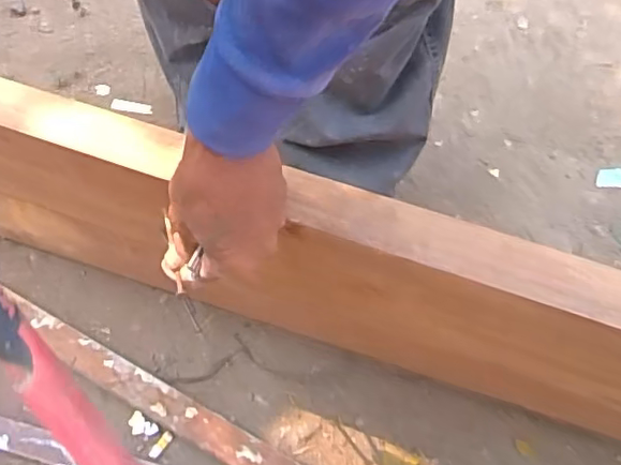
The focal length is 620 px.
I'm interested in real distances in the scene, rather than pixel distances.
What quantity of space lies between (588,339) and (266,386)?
339 millimetres

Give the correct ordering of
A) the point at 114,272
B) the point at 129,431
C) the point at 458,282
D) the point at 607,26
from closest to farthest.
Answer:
1. the point at 458,282
2. the point at 129,431
3. the point at 114,272
4. the point at 607,26

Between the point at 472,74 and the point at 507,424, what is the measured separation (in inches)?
19.46

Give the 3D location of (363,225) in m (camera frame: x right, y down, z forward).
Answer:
(0.035, -0.004, 0.469)

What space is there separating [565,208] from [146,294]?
51.8 cm

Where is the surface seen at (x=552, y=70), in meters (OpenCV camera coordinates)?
(0.327, -0.224, 0.923)

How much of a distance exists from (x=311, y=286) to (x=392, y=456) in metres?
0.225

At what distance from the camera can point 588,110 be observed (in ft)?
2.902

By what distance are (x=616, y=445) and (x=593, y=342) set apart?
275 mm

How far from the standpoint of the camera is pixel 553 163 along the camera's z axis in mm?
846

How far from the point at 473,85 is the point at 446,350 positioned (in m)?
0.483

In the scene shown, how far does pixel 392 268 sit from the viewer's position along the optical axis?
0.480m

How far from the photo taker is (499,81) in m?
0.921

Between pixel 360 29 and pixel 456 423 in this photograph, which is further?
pixel 456 423

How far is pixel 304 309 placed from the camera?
60.0cm

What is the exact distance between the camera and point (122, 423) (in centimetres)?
65.1

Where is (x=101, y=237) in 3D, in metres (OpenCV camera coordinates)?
(-0.226, 0.006, 0.641)

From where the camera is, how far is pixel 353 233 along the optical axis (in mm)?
468

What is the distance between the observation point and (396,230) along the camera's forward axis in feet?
1.520

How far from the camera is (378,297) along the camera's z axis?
0.524m

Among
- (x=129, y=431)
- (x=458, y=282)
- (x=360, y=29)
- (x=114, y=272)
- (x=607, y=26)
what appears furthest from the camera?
(x=607, y=26)

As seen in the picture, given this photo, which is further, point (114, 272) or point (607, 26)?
point (607, 26)

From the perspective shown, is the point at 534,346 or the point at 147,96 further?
the point at 147,96
